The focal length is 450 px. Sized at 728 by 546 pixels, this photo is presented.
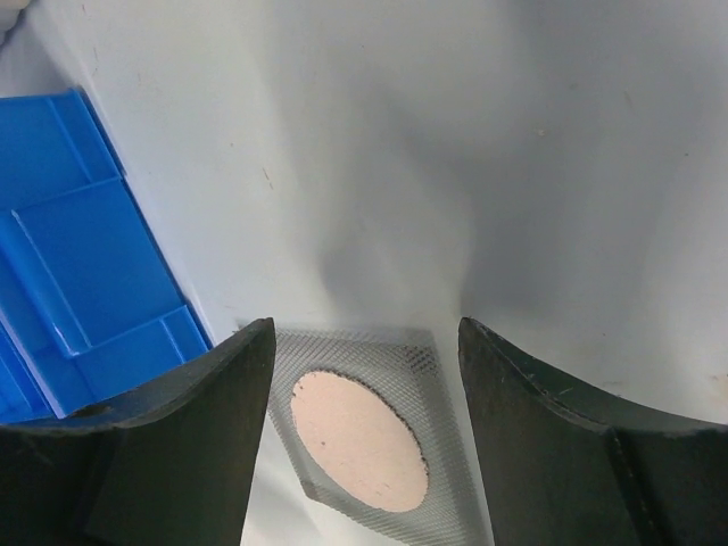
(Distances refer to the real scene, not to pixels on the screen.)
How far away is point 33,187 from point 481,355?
0.227 metres

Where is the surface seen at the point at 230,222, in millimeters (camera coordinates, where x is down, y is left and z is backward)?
(-26, 66, -210)

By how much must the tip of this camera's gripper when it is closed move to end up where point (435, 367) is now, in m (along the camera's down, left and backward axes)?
(0.018, -0.026, -0.019)

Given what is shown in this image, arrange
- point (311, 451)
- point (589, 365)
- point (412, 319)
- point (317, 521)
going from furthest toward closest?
point (317, 521) → point (311, 451) → point (412, 319) → point (589, 365)

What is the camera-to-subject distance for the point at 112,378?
23.0cm

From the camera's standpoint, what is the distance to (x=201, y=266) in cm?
24.2

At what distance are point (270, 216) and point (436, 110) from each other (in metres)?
0.091

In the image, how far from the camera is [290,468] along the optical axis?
0.912 ft

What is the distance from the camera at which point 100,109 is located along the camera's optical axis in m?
0.240

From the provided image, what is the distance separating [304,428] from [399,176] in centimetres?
16.2

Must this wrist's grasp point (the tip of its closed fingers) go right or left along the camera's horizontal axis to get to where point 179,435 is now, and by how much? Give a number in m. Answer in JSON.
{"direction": "left", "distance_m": 0.031}

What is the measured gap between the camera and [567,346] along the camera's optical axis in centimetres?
13.3

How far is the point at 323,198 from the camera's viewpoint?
6.61 inches

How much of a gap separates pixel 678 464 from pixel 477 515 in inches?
6.53

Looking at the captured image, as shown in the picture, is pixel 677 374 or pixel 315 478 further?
pixel 315 478

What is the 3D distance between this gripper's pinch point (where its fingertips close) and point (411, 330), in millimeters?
26

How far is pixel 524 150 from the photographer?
4.63 inches

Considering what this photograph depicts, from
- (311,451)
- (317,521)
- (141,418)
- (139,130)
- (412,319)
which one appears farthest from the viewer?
(317,521)

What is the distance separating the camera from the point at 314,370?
0.217 meters

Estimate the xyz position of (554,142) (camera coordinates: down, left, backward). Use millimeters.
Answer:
(-34, -47, -113)

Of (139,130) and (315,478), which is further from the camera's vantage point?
(315,478)

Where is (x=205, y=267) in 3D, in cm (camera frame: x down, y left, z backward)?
(-0.5, 8.9, -24.1)

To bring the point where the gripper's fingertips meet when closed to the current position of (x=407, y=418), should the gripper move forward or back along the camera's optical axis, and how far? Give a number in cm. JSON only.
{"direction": "forward", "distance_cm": 4.1}

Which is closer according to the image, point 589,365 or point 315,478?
point 589,365

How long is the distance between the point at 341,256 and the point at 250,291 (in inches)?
2.78

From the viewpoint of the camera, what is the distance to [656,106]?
9.7 cm
